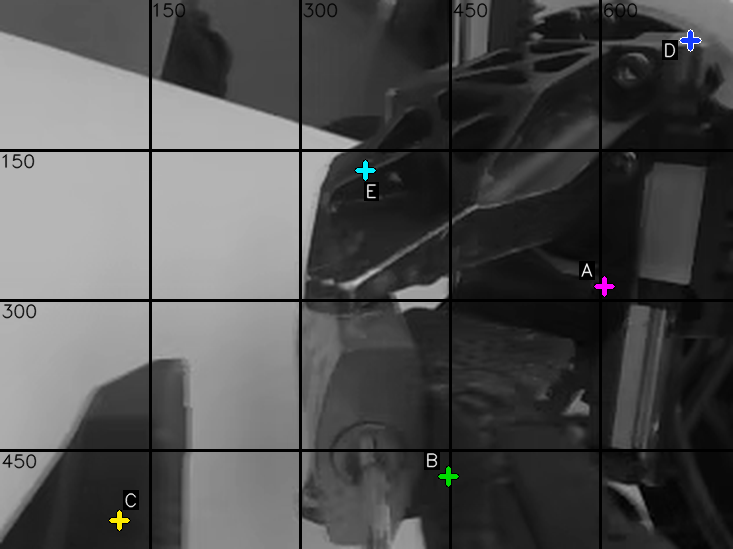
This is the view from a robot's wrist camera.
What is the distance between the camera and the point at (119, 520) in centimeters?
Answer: approximately 7cm
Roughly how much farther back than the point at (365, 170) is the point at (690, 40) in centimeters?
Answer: approximately 3cm
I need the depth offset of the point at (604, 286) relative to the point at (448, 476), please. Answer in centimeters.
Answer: approximately 8cm
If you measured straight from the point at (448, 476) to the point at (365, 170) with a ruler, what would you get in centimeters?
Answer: approximately 5cm
